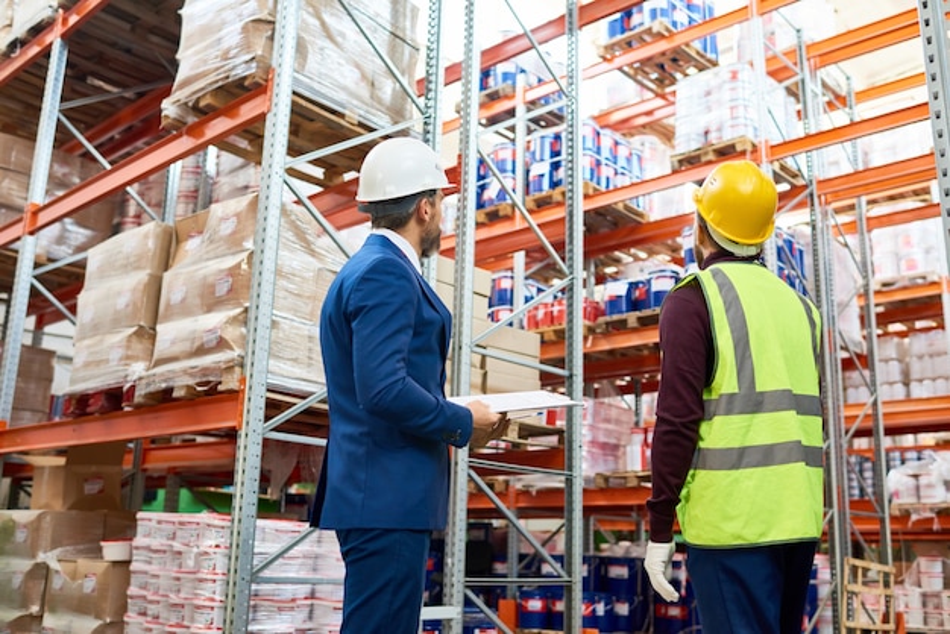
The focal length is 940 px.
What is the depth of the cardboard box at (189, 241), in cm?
548.6
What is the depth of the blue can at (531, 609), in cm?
862.5
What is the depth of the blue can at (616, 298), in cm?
916.4
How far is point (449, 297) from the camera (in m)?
6.77
